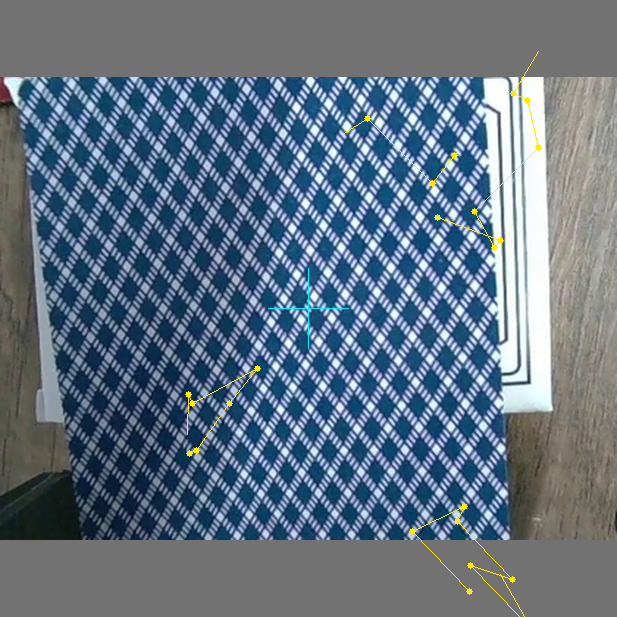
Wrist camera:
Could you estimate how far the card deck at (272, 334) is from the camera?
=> 80 millimeters
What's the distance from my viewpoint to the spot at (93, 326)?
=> 83 millimeters
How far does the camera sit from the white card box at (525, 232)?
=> 93 millimeters
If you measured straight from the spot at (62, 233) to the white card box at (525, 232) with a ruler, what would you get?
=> 71 millimeters
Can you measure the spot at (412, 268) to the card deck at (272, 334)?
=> 21 millimeters
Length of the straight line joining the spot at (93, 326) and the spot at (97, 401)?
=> 11 millimeters
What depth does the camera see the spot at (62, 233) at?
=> 81 millimeters
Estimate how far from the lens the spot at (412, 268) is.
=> 75 millimeters
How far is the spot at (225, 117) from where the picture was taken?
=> 77 millimeters
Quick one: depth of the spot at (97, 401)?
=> 84 millimeters
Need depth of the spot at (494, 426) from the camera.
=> 75 millimeters
